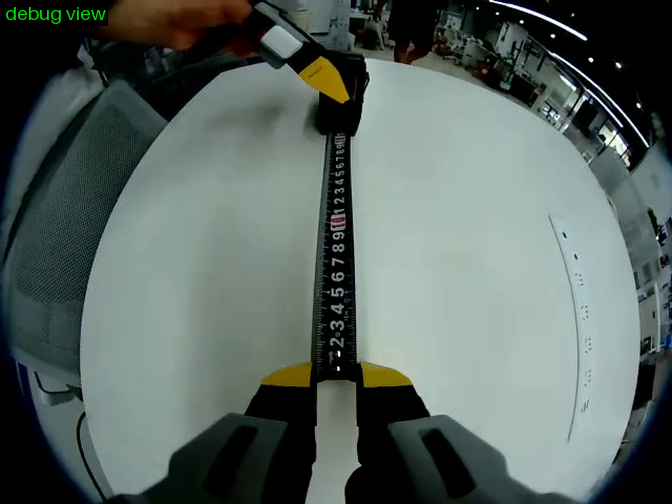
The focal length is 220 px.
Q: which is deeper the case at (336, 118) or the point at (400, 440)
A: case at (336, 118)
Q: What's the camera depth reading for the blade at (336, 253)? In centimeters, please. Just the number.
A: 13.7
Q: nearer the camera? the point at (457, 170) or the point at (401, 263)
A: point at (401, 263)
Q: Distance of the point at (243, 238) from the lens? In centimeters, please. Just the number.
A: 15.8
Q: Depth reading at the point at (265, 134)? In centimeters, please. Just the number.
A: 21.0
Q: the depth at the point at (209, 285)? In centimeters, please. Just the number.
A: 14.3
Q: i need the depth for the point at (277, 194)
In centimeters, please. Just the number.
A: 17.5
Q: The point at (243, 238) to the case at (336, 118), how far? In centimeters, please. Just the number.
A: 14.4
